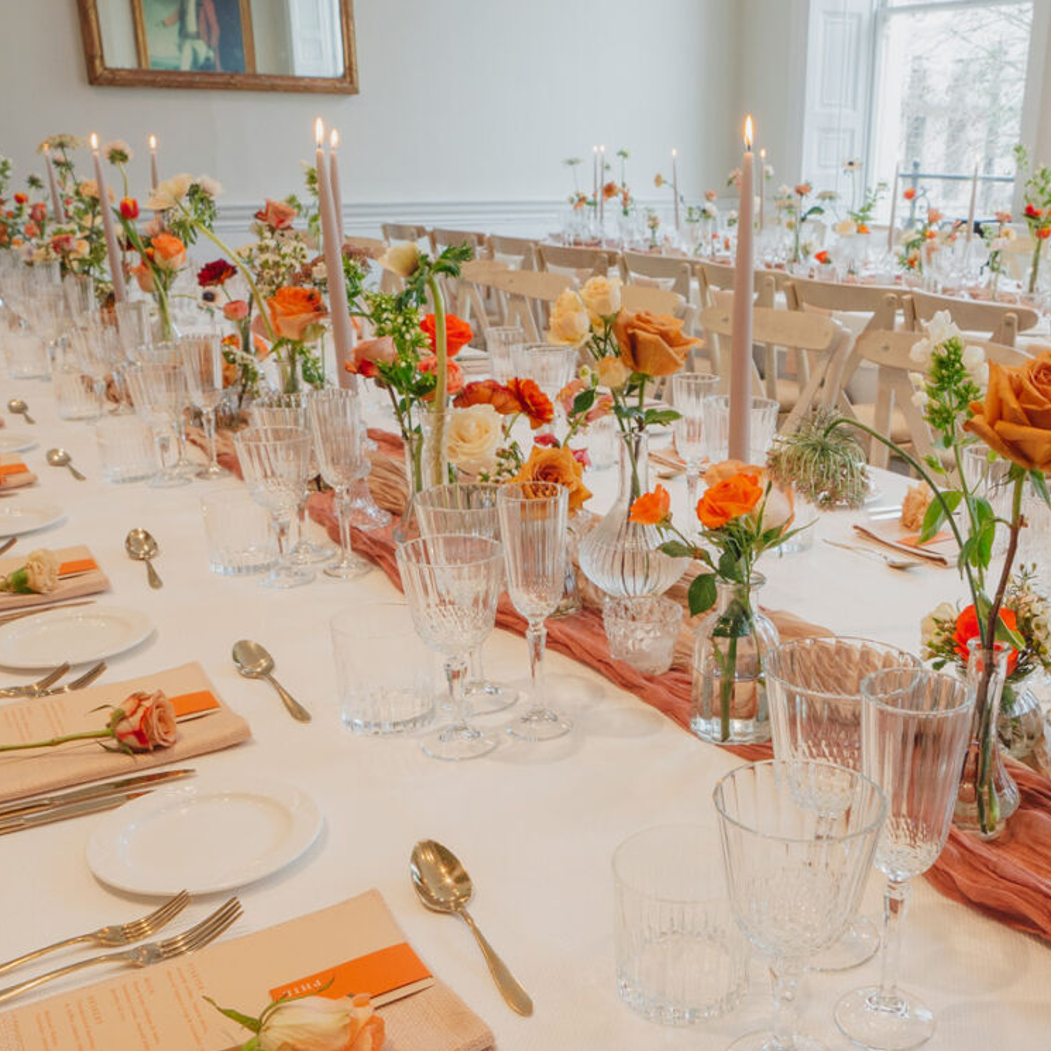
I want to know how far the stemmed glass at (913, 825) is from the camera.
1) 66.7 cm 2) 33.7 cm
1) 66.7 cm
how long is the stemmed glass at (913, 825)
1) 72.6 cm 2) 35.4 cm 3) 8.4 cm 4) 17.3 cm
4) 17.3 cm
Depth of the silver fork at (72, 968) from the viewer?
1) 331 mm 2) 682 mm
2) 682 mm
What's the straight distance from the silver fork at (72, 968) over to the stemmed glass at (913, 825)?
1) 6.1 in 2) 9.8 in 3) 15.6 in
3) 15.6 in
